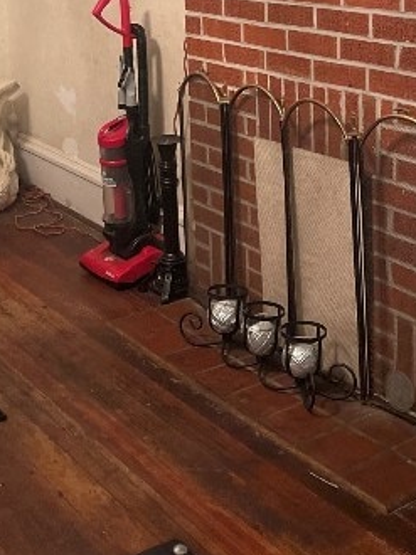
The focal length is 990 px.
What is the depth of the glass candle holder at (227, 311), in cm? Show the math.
Edges: (224, 284), (224, 339)
Actual span ≈ 15.7 cm
Span in pixels = 339 − 284 = 55 px
Distance from the camera = focal length × actual span / span in pixels = 990 × 15.7 / 55 = 282.6 cm
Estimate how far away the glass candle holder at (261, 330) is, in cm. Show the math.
Edges: (271, 301), (256, 359)
Actual span ≈ 16.3 cm
Span in pixels = √((271 − 256)² + (359 − 301)²) = 60 px
Distance from the camera = focal length × actual span / span in pixels = 990 × 16.3 / 60 = 268.9 cm
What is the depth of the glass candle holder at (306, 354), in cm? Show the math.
Edges: (301, 320), (301, 381)
Actual span ≈ 15.9 cm
Span in pixels = 381 − 320 = 61 px
Distance from the camera = focal length × actual span / span in pixels = 990 × 15.9 / 61 = 258.0 cm
